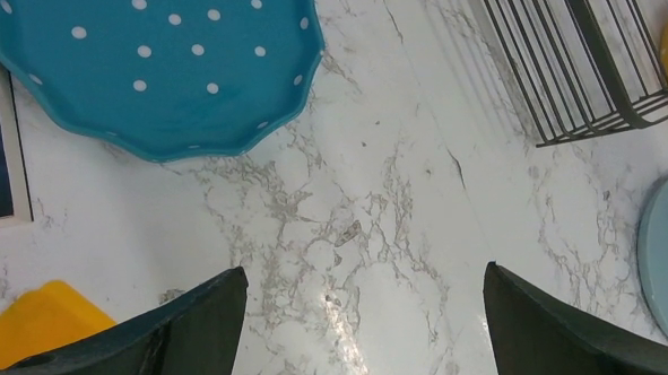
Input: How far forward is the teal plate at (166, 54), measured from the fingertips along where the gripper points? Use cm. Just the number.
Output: 18.7
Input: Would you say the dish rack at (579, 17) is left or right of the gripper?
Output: right
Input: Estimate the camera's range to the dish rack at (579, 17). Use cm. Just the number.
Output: 29.7
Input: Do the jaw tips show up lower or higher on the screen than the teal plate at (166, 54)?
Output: Lower
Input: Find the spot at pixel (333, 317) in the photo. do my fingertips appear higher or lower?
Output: Higher
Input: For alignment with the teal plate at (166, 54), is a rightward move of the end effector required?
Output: No
